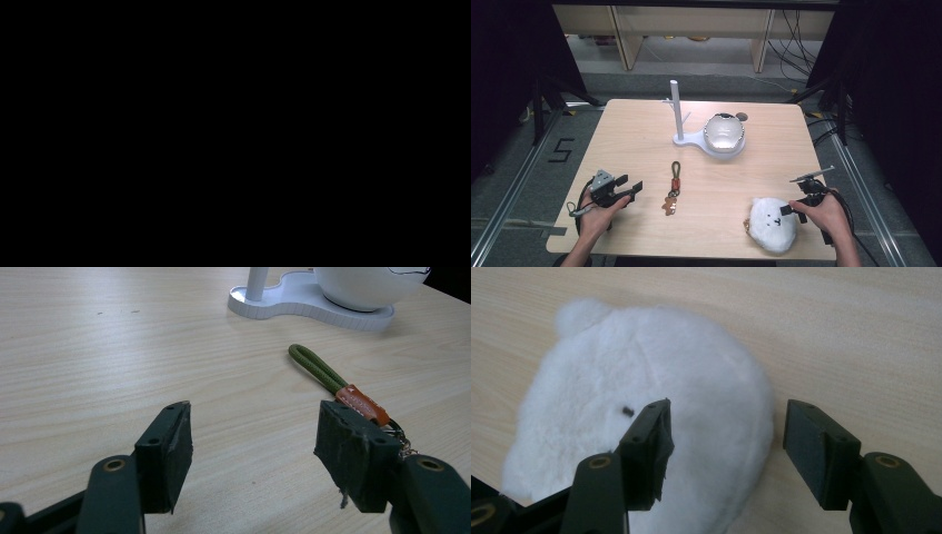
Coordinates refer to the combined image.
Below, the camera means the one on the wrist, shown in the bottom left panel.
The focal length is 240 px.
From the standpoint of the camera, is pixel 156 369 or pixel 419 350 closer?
pixel 156 369

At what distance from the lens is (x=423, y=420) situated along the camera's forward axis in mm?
198

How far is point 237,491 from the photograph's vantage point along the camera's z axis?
5.16 inches

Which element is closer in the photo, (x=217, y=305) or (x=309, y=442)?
(x=309, y=442)

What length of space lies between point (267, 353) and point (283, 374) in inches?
1.26

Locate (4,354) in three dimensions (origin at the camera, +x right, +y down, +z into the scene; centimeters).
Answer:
(-16.7, -3.4, 17.4)

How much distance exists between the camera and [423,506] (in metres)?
0.052

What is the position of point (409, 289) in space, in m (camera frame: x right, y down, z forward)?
(0.199, -0.127, 0.274)

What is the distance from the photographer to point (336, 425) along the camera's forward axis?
86 millimetres

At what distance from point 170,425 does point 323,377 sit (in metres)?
0.161

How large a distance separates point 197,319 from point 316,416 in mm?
160

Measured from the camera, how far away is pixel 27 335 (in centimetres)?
19.2

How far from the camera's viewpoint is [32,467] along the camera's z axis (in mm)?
121

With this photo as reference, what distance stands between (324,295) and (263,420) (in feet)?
0.765

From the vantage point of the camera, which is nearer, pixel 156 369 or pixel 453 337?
pixel 156 369

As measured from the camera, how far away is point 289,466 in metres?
0.147

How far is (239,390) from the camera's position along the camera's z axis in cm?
18.9
